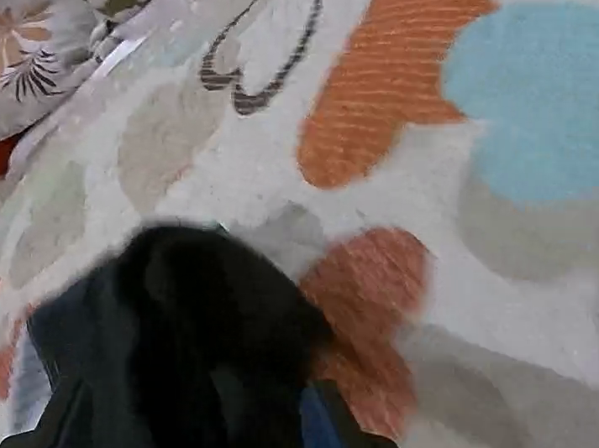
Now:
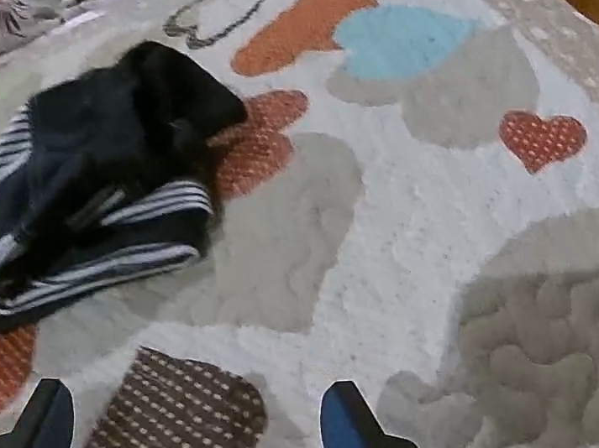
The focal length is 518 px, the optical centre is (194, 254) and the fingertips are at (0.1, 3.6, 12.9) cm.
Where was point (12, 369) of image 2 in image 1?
out of view
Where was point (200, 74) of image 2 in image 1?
[236, 260]
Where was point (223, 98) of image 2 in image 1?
[281, 302]
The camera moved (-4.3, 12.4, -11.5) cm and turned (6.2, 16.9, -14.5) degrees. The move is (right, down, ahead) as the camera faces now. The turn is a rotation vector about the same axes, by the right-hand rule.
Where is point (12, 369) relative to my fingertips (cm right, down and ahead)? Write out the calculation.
Same point in image 1: out of view, so can't triangulate
Depth ≈ 25.3 cm
Right of the camera ≈ -9.5 cm
Down from the camera ≈ 6.0 cm
From the fingertips = (right, down, depth) − fingertips = (-9.5, 6.0, 25.3) − (0.1, 3.6, 12.9) = (-9.6, 2.4, 12.4) cm
Between the fingers? no
